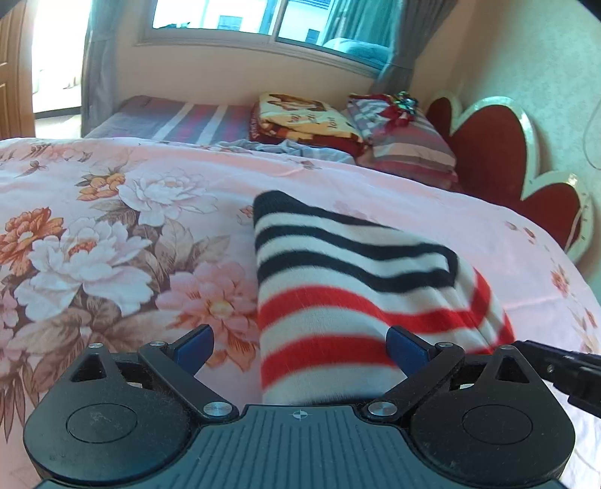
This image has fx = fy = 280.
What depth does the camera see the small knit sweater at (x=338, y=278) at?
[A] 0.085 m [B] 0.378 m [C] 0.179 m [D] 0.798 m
[C]
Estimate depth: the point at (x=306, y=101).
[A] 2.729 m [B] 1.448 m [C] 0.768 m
[B]
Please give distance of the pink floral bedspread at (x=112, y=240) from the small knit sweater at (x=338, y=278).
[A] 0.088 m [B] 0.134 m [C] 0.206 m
[C]
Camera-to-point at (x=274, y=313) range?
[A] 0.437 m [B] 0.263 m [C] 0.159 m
[C]
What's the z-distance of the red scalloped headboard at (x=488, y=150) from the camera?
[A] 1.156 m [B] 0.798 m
[A]
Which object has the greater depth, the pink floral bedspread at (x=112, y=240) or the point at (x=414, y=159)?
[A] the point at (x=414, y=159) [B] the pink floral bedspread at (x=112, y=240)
[A]
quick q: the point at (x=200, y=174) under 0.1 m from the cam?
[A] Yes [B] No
[B]
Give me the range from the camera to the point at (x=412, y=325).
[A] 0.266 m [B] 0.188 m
[B]
